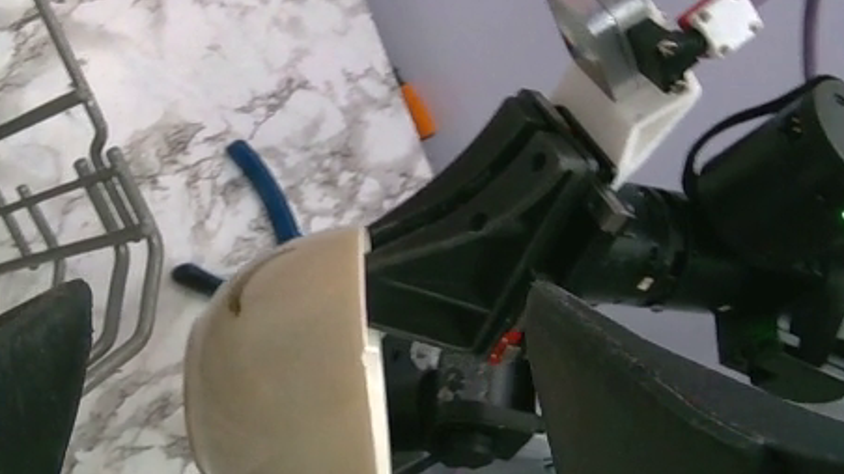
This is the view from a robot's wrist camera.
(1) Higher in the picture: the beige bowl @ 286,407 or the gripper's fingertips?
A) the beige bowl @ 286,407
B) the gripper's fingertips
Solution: B
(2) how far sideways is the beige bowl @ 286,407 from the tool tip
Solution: 0.4 inches to the left
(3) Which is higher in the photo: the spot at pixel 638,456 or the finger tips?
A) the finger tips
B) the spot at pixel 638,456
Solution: A
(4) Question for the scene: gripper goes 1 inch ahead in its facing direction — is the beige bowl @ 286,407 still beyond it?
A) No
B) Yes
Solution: A
